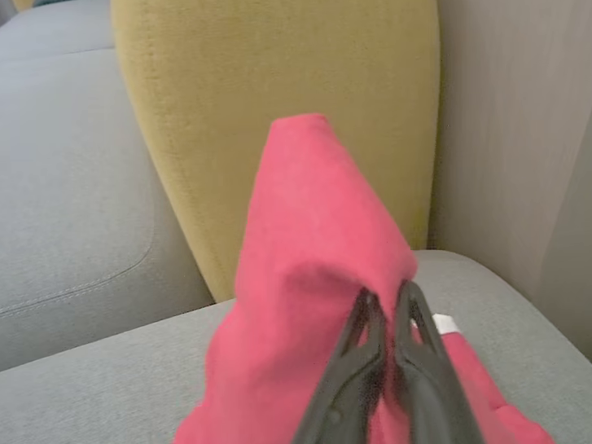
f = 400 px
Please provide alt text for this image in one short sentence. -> A robotic gripper holds pinkish-red cloth on a grey sofa beside a yellow cushion.
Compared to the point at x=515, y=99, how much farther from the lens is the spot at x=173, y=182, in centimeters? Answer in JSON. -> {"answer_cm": 9.4}
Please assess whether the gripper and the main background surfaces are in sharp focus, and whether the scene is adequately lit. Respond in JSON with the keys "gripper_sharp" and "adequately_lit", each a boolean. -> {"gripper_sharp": false, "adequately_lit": true}
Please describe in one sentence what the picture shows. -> A dark gripper is pinching a piece of pinkish-red fabric above a grey upholstered seat, with a yellow cushion standing behind it.
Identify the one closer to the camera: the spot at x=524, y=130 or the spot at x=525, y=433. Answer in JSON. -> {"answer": "spot at x=525, y=433"}
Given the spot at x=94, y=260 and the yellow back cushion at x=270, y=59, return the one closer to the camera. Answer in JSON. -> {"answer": "yellow back cushion at x=270, y=59"}
